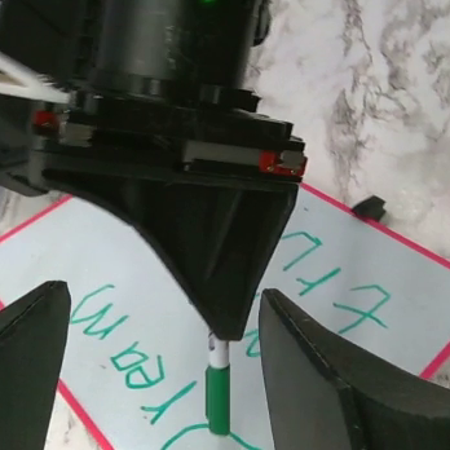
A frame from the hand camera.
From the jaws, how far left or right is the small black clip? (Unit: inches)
6.7 inches to the right.
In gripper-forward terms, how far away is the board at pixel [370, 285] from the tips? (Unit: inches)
About 5.4 inches.
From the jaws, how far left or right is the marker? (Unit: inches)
1.0 inches to the right.
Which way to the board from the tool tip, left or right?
Right.
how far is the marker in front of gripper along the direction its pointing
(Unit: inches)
About 1.1 inches.
